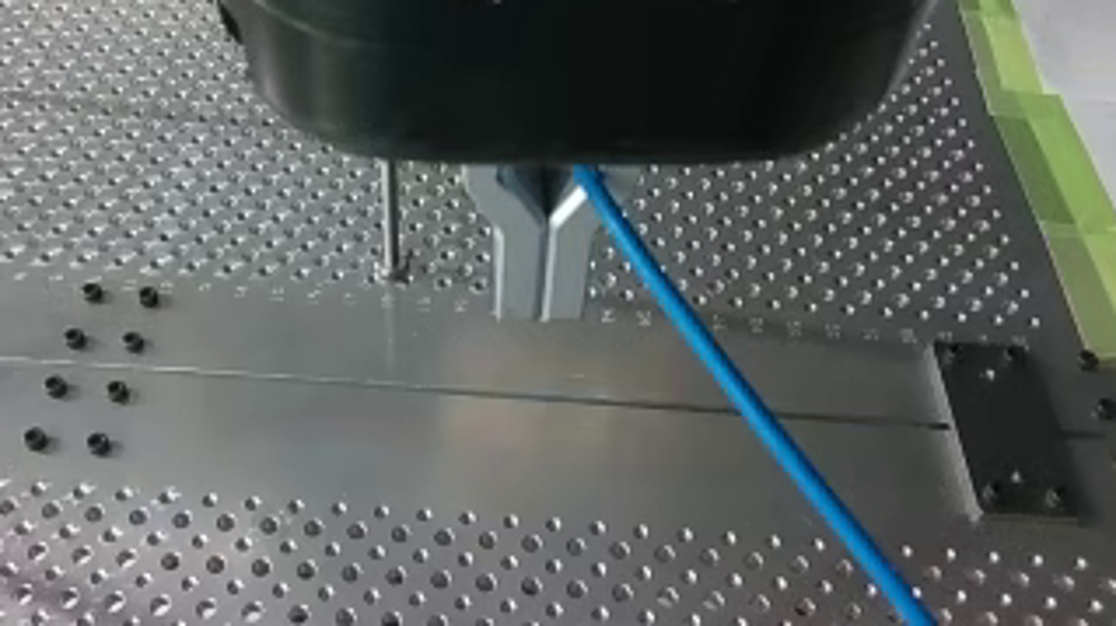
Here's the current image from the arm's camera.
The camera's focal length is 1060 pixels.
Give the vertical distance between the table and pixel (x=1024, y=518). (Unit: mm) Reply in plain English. Pixel (x=1024, y=518) is 0 mm above the table.
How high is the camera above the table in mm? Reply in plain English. The camera is 454 mm above the table.
